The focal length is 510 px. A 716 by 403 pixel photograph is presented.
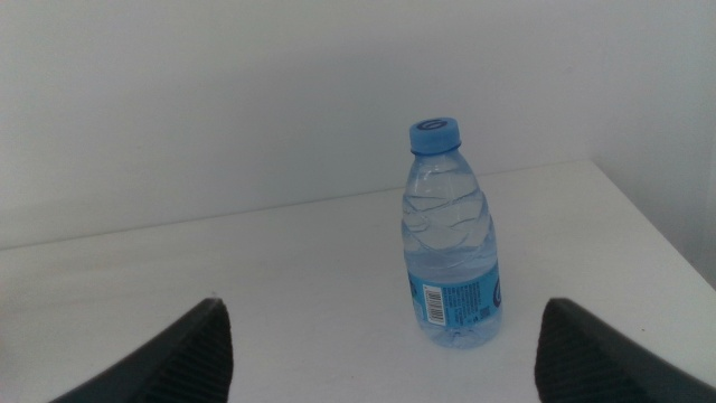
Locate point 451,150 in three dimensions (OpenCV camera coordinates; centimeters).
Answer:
(5.9, -3.2, 31.9)

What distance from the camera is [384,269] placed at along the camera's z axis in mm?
483

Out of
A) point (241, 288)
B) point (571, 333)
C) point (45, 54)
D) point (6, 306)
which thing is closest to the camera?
point (571, 333)

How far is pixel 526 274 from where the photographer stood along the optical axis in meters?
0.436

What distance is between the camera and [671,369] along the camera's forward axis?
84mm

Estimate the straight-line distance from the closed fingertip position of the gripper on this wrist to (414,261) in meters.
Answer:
0.232

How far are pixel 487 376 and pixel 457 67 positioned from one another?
35.6 centimetres

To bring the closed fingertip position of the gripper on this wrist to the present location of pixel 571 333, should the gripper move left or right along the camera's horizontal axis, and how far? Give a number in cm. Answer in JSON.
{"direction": "right", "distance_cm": 3.6}

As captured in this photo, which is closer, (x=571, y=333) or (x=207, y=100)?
(x=571, y=333)

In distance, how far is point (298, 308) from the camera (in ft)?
1.471

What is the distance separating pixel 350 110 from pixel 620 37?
30.4cm

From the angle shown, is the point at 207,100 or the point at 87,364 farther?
the point at 207,100

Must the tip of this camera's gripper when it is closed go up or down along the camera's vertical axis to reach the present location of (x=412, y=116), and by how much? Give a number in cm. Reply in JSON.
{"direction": "up", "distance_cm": 13.2}

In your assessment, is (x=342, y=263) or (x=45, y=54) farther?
(x=45, y=54)

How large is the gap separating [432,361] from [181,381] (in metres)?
0.300

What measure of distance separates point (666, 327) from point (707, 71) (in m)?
0.349

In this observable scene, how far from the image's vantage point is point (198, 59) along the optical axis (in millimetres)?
593

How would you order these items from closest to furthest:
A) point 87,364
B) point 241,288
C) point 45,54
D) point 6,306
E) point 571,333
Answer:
point 571,333 < point 87,364 < point 241,288 < point 6,306 < point 45,54

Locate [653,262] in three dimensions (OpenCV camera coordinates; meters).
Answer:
(0.244, 0.051, 0.419)

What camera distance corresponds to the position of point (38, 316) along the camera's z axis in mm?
502

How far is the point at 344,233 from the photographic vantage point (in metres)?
0.559

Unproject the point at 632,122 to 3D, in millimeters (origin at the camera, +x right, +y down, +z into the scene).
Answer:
(317, -90, 589)

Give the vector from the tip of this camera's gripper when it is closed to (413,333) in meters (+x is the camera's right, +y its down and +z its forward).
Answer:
(0.037, 0.072, 0.277)

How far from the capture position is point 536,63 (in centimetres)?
56.6

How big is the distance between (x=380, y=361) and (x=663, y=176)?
17.83 inches

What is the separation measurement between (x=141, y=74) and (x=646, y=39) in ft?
1.870

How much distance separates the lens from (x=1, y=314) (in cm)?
51.8
